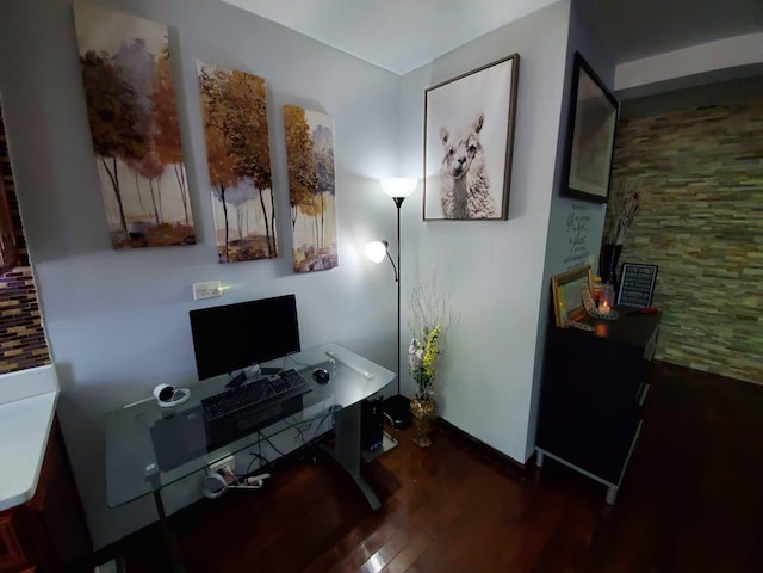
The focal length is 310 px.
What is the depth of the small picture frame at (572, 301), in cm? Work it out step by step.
Edges: (583, 264), (590, 331)
True size parallel to the image plane ≈ 40.8 cm
Size in pixels = √((590 − 583)² + (331 − 264)²) = 67 px
Distance = focal length × true size / size in pixels = 310 × 40.8 / 67 = 188.8 cm
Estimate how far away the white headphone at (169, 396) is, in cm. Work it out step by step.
Edges: (153, 395), (190, 395)
True size parallel to the image plane ≈ 17.2 cm
Size in pixels = 190 − 153 = 37 px
Distance = focal length × true size / size in pixels = 310 × 17.2 / 37 = 144.1 cm
